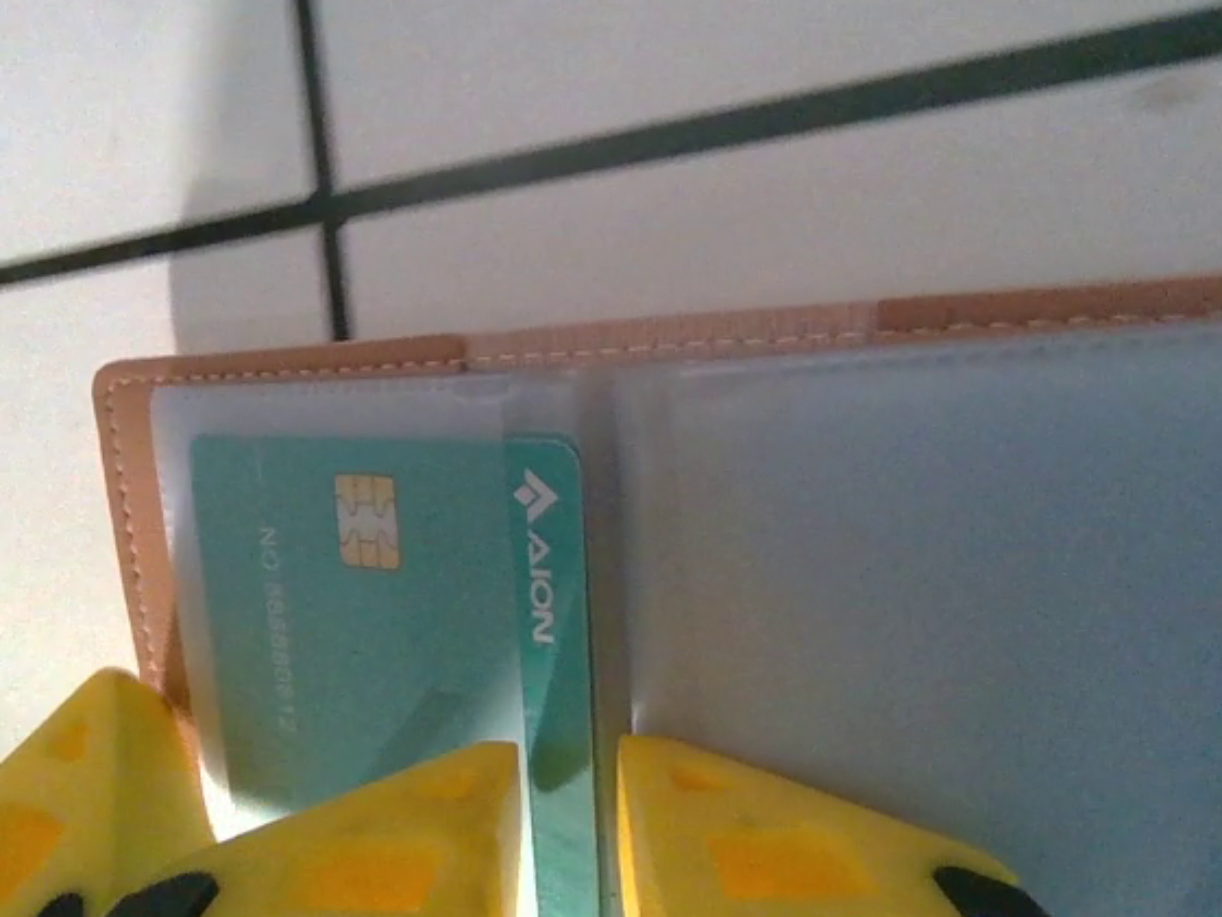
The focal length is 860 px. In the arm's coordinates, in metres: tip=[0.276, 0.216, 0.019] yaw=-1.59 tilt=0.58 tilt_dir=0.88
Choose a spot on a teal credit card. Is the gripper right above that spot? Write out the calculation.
Teal credit card: at (353, 630)
Going straight down, the gripper lands at: (567, 784)
Gap right in the image ≈ -0.027 m
Gap up in the image ≈ 0.013 m
Image right, in the arm's axes = (cos(yaw), sin(yaw)) = (cos(-1.59), sin(-1.59)) = (-0.019, -1.000)
Image up, in the arm's axes = (-sin(yaw), cos(yaw)) = (1.000, -0.019)
Move = gap right * image right + gap up * image up = -0.027 * (-0.019, -1.000) + 0.013 * (1.000, -0.019) = (0.014, 0.027) m
Goal = tip + move = (0.276, 0.216) + (0.014, 0.027) = (0.290, 0.243) m
Distance to move = sqrt(0.014^2 + 0.027^2) = 0.030 m
Lined up (within 0.02 m)? 0.030 >= 0.02, so no
